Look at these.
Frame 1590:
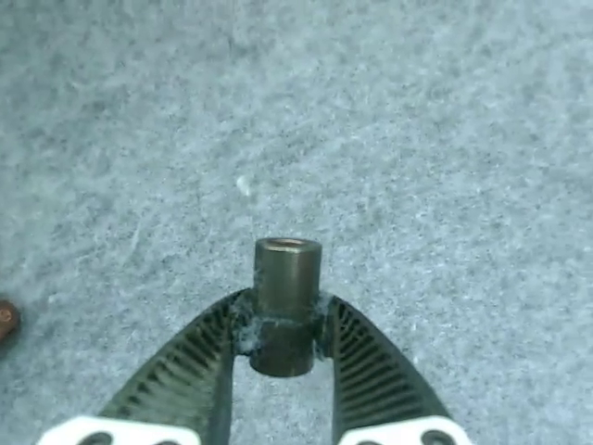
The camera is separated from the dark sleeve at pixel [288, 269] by 4 in.
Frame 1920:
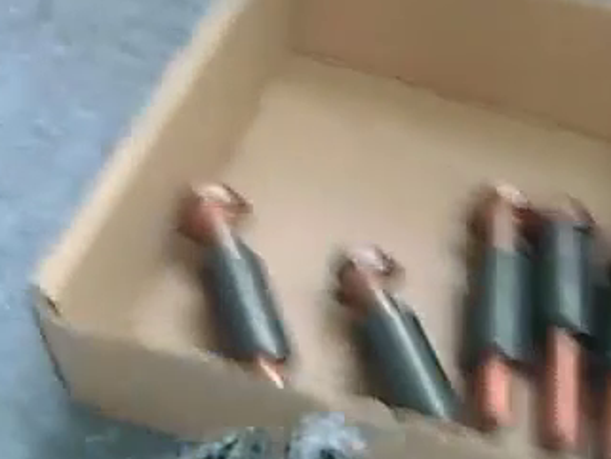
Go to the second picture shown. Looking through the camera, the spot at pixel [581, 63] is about 10 in away.
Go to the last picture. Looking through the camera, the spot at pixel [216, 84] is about 9 in away.
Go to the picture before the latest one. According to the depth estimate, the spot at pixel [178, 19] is 8 in from the camera.
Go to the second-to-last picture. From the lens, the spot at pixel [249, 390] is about 7 in away.
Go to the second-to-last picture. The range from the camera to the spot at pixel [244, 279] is 7 in.
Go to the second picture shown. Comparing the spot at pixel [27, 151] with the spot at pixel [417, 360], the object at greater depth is the spot at pixel [27, 151].
